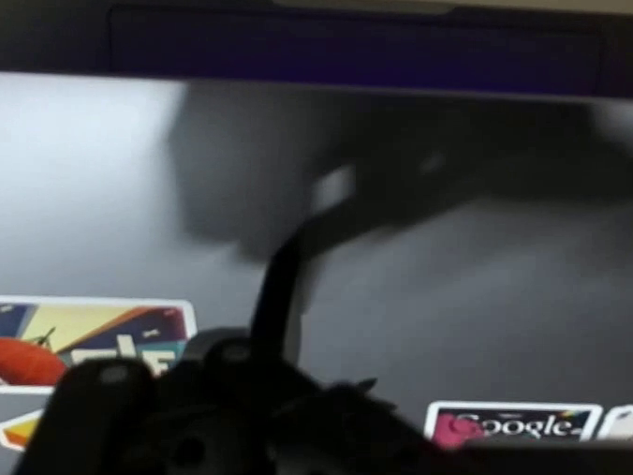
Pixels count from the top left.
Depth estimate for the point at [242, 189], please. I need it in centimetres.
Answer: 14.7
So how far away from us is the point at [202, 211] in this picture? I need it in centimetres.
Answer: 15.1
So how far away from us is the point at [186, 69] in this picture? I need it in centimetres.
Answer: 19.4
